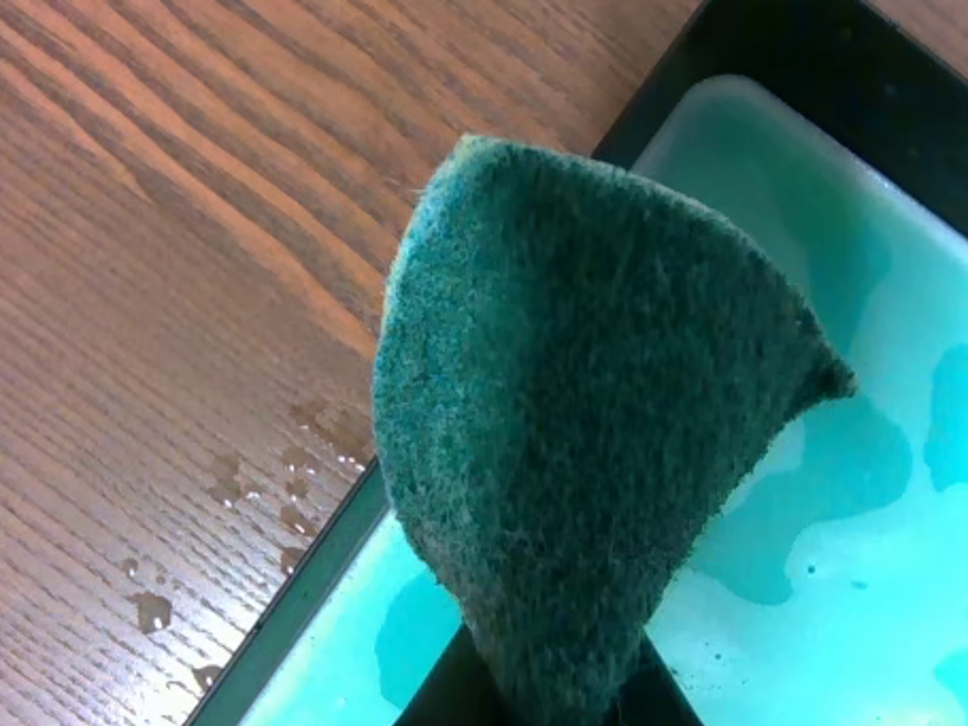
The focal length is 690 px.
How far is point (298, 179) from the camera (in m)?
0.18
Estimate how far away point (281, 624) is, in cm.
16.2
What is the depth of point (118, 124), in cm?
17.3
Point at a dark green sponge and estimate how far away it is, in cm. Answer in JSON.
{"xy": [603, 360], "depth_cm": 7.2}
